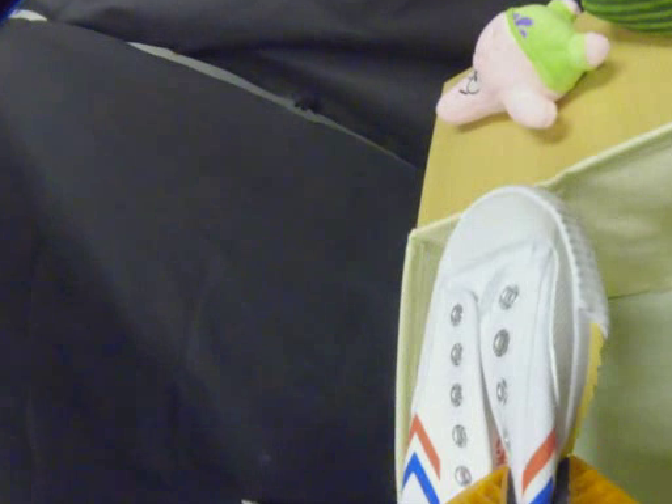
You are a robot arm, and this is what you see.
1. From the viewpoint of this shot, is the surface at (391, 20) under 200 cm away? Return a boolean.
True
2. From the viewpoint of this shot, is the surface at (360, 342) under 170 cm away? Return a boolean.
True
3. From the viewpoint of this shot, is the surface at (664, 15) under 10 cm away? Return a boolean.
False
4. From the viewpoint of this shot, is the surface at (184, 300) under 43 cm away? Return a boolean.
False
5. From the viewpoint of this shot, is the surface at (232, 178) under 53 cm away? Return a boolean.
False
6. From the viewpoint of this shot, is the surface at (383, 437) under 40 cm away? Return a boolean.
False
